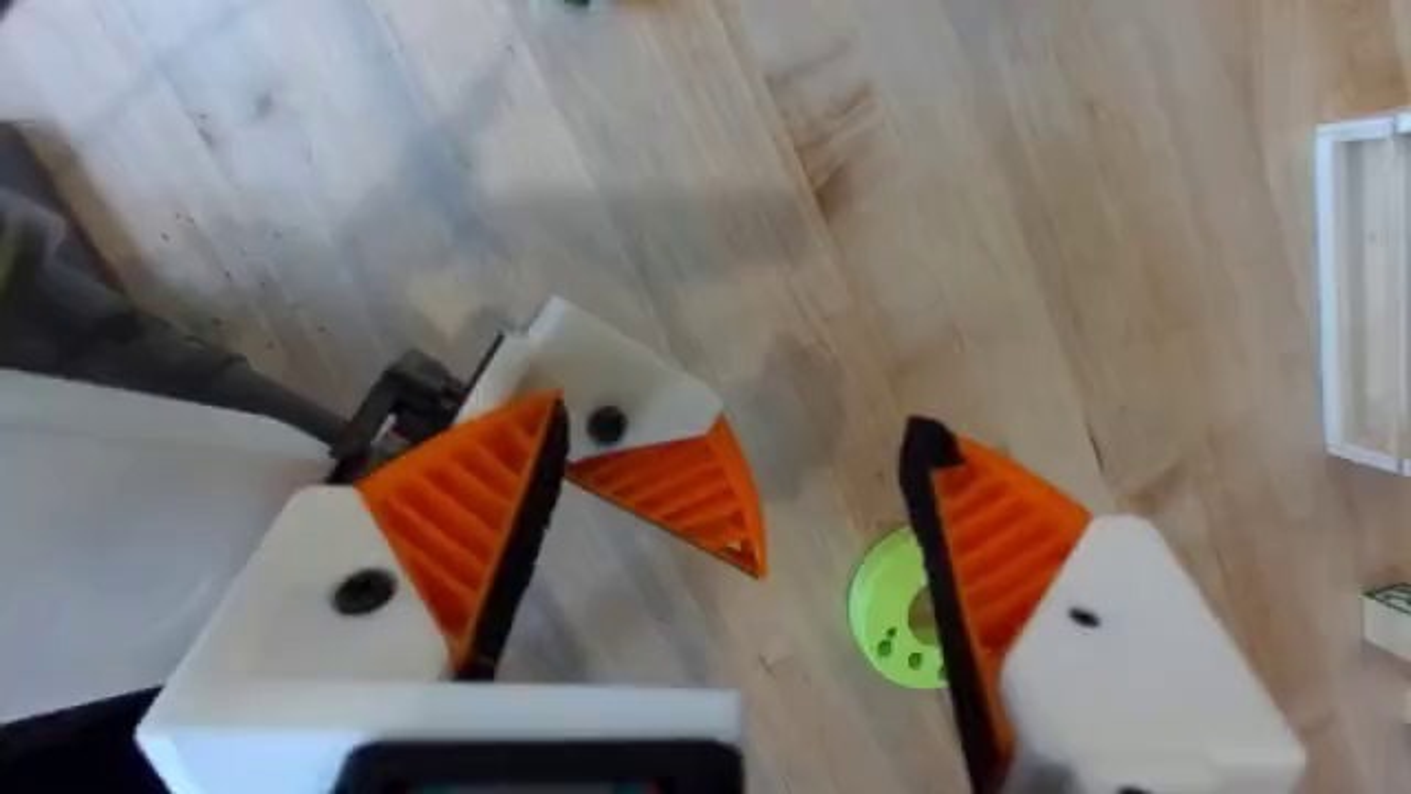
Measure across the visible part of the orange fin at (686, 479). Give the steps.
True size ≈ 3.7 cm
Opposite edges: (661, 529), (719, 417)
Size in pixels = √((719 − 661)² + (529 − 417)²) = 126 px
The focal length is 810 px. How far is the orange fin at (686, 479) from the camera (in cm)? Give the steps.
Distance = focal length × true size / size in pixels = 810 × 3.7 / 126 = 23.8 cm
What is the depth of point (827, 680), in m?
0.43
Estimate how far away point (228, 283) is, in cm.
34.4
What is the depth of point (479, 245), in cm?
35.8
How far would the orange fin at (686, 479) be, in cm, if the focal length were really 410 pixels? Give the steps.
Distance = focal length × true size / size in pixels = 410 × 3.7 / 126 = 12.0 cm
